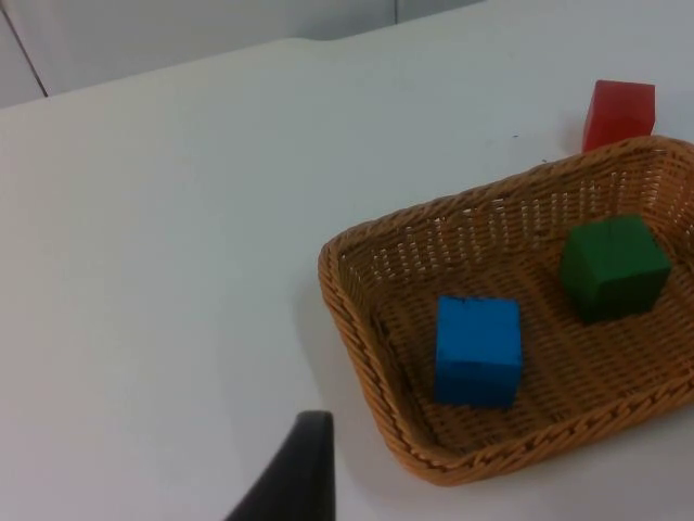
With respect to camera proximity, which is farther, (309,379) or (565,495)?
(309,379)

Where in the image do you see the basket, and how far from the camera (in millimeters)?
(358, 325), 408 millimeters

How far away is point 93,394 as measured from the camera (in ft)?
1.510

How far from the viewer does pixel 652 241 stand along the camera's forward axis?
0.435 m

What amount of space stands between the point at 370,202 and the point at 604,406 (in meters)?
0.271

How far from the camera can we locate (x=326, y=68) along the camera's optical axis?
707 mm

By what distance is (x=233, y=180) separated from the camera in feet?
1.961

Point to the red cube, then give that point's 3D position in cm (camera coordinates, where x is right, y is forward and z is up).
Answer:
(619, 113), at (21.7, 54.4, 12.9)

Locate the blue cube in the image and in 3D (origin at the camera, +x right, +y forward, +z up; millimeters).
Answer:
[478,350], at (75, 392, -46)

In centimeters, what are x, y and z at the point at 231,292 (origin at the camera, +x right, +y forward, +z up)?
(-9.2, 51.1, -1.5)

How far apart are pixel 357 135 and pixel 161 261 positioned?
219 mm

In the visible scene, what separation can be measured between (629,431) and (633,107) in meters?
0.273

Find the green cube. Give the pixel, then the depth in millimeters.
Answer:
(614,267), 426 millimeters

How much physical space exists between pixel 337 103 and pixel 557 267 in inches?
11.39

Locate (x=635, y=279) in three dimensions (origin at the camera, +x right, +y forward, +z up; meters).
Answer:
(0.180, 0.425, -0.004)

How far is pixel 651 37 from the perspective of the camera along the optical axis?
0.702 metres

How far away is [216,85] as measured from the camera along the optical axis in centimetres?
70.1

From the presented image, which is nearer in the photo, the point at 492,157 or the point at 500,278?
the point at 500,278

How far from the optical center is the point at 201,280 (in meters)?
0.522

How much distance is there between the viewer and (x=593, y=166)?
0.488 m

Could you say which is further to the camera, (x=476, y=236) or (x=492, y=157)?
(x=492, y=157)
